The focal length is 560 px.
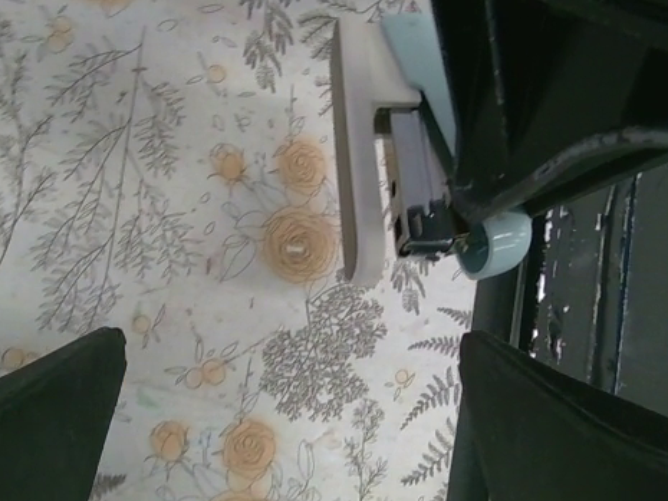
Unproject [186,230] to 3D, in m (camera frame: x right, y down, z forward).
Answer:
(-0.074, -0.010, 0.275)

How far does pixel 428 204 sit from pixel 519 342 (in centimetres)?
19.2

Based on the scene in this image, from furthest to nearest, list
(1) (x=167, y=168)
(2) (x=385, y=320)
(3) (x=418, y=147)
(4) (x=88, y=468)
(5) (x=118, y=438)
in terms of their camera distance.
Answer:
(2) (x=385, y=320) → (1) (x=167, y=168) → (5) (x=118, y=438) → (3) (x=418, y=147) → (4) (x=88, y=468)

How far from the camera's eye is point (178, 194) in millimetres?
275

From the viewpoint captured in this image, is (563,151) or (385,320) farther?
(385,320)

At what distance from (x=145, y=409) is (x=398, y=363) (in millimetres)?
134

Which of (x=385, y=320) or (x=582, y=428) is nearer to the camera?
(x=582, y=428)

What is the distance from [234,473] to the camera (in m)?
0.271

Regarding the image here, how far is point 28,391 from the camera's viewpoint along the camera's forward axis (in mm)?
95

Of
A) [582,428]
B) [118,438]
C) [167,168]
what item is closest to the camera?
[582,428]

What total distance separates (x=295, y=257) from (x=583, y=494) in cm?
21.7

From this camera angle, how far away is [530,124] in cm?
13.7

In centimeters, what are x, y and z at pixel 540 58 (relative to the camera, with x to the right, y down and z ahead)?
(4.6, -4.3, 12.9)

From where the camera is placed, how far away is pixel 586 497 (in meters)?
0.085

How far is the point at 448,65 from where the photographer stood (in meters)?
0.151

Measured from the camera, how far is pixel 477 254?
183mm

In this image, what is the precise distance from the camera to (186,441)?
0.868 ft

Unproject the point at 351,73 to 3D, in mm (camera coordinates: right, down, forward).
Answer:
(6, -59, 191)

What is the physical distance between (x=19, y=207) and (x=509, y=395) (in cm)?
23.1

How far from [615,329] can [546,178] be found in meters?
0.262

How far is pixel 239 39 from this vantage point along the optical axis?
29.4 cm

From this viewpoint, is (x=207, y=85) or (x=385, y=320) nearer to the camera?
(x=207, y=85)
